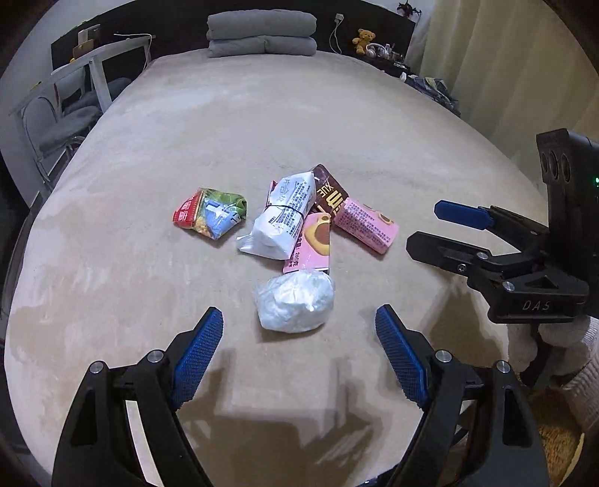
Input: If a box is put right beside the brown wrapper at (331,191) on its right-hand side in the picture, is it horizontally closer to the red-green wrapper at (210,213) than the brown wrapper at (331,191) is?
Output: No.
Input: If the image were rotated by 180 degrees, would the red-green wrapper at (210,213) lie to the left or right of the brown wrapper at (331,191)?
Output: Right.
